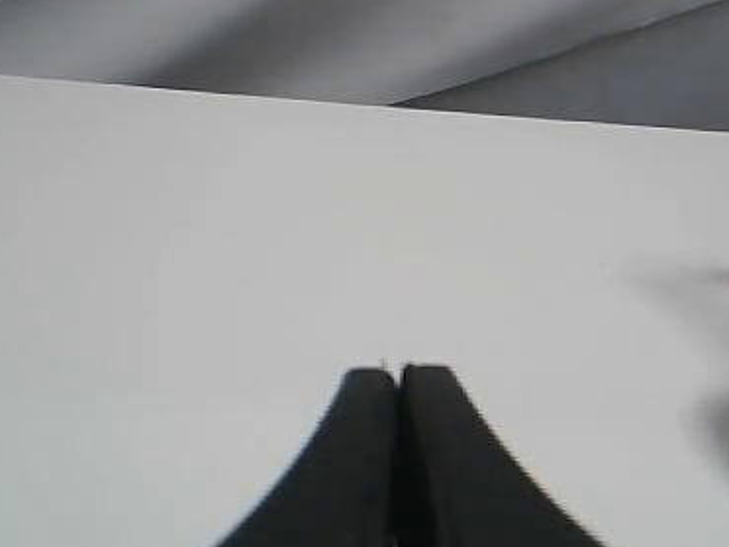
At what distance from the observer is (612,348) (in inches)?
17.15

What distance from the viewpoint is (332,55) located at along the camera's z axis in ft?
2.812

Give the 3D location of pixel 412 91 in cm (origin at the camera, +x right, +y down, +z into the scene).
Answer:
(4.4, -16.6, 86.6)

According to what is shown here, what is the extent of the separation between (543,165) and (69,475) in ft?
1.152

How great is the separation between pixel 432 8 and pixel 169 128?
31.0cm

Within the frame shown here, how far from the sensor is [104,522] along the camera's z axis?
13.30 inches

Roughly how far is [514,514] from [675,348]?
1.241 ft

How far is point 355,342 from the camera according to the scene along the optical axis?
430mm

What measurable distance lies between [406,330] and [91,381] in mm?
137

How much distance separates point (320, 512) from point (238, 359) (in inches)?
13.26

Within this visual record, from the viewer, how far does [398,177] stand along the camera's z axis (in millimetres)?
569

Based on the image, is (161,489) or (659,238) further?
(659,238)

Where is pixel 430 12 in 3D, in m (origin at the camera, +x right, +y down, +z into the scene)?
(0.057, -0.226, 0.822)

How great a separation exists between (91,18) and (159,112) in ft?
0.992

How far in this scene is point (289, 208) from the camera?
0.530 meters

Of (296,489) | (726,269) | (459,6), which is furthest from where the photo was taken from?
(459,6)

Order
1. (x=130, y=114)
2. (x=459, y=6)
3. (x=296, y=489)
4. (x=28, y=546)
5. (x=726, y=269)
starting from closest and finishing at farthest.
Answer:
(x=296, y=489)
(x=28, y=546)
(x=726, y=269)
(x=130, y=114)
(x=459, y=6)

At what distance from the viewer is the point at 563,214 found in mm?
541

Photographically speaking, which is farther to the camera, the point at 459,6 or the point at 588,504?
the point at 459,6

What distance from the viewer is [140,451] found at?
36.7 centimetres

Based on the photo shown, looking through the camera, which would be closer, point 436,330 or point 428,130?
point 436,330

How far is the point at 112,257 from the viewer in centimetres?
48.0

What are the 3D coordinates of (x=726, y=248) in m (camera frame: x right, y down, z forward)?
(0.195, -0.014, 0.518)
